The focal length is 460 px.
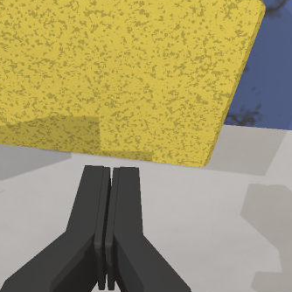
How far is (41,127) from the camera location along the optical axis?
0.16 m

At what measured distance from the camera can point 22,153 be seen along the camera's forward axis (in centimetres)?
20.7

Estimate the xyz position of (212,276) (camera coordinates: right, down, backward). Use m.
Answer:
(0.041, 0.081, -0.280)

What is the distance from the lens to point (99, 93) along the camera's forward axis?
0.15 meters

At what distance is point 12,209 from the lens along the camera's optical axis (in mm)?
235

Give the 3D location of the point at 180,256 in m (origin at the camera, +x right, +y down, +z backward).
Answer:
(0.020, 0.064, -0.264)

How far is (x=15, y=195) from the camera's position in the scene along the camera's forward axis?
0.23 meters

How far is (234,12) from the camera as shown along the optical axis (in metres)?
0.13

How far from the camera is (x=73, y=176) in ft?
0.71

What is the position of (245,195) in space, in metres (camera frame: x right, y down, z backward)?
(0.050, 0.025, -0.227)

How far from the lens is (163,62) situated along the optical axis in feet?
0.46

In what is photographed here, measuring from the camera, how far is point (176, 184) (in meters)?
0.22

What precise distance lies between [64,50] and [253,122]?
0.303 ft
